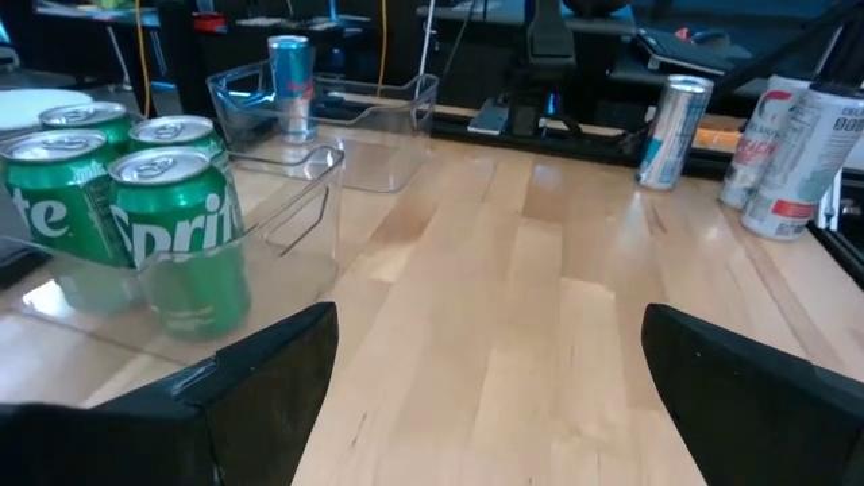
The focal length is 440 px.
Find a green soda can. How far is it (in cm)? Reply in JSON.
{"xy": [172, 201], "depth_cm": 25.5}
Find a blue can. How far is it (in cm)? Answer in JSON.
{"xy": [292, 56], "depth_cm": 53.7}
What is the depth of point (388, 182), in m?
0.526
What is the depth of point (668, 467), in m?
0.255
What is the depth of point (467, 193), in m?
0.540
